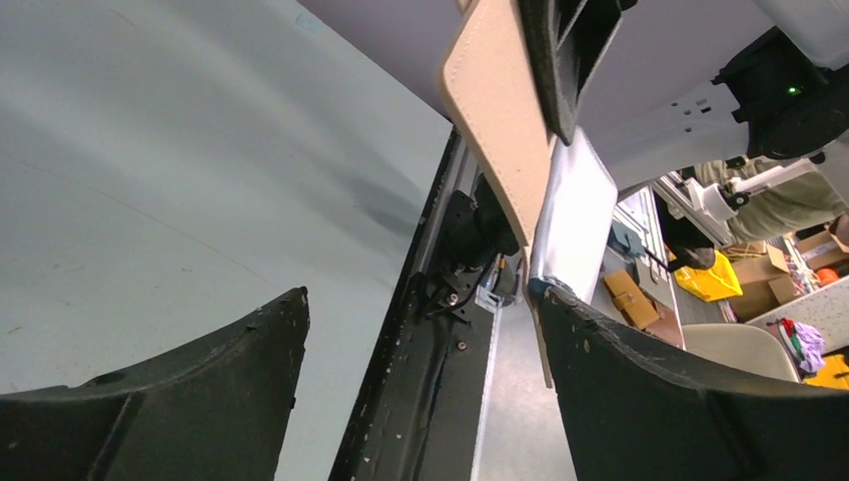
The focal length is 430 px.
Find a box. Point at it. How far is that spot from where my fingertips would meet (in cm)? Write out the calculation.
Where the fingertips would meet: pixel (423, 296), depth ≈ 14.9 cm
Box: pixel (821, 248), depth ≈ 341.4 cm
Ahead = object depth - fingertip depth = 341.4 - 14.9 = 326.5 cm
Right of the fingertips ≈ 315.3 cm
Down from the fingertips ≈ 3.6 cm
Distance = sqrt(ahead^2 + right^2 + down^2) = sqrt(326.5^2 + 315.3^2 + 3.6^2) = 453.9 cm
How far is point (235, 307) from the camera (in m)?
0.37
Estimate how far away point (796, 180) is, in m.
1.26
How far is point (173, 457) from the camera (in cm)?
7.0
